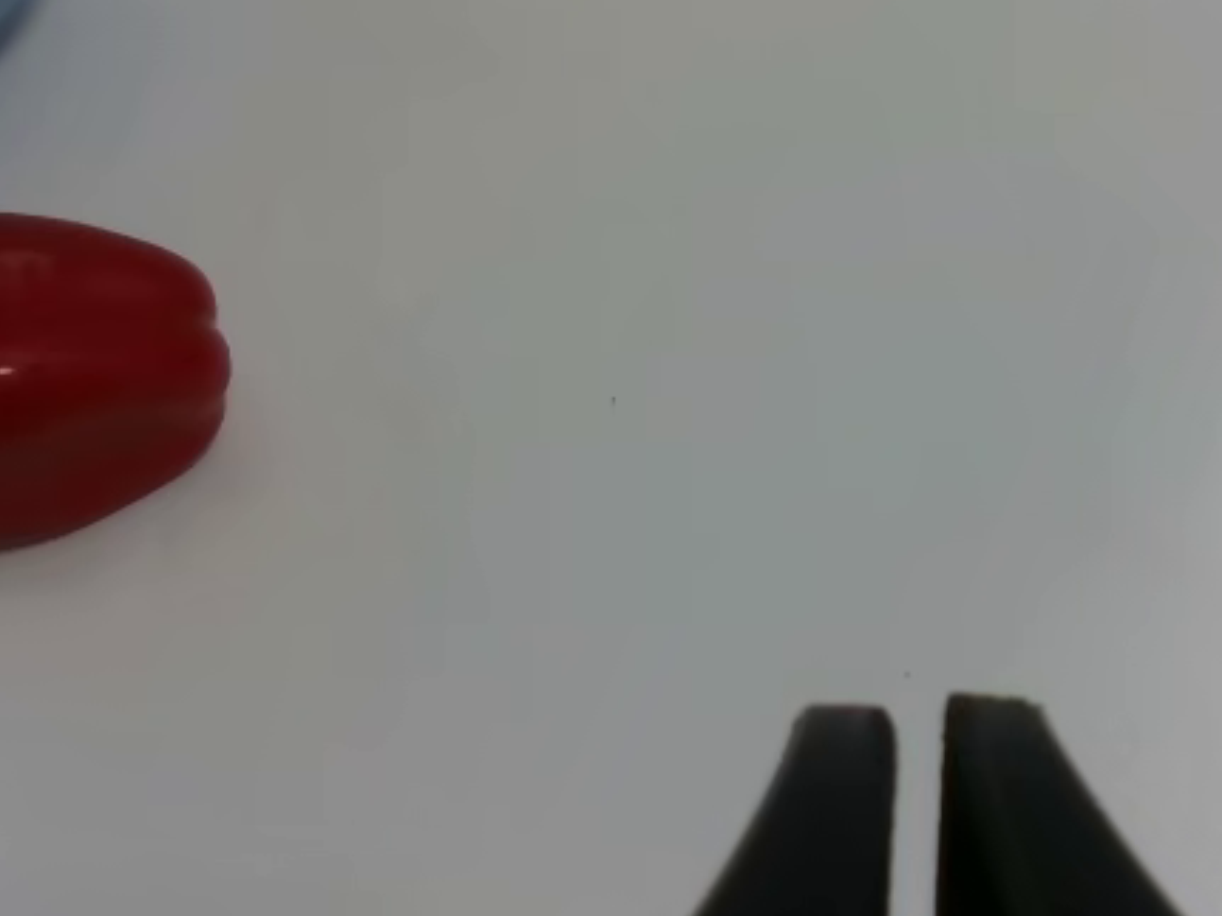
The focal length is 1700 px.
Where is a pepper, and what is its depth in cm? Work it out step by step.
Position in the image: (80, 384)
Edge pixels: (99, 228), (99, 520)
Apparent size = 520 - 228 = 292 px
Actual size ≈ 7.0 cm
Distance from the camera = focal length · actual size / apparent size = 1700 · 7.0 / 292 = 40.8 cm
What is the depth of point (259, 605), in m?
0.41
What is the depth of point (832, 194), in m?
0.51
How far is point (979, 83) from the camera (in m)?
0.55
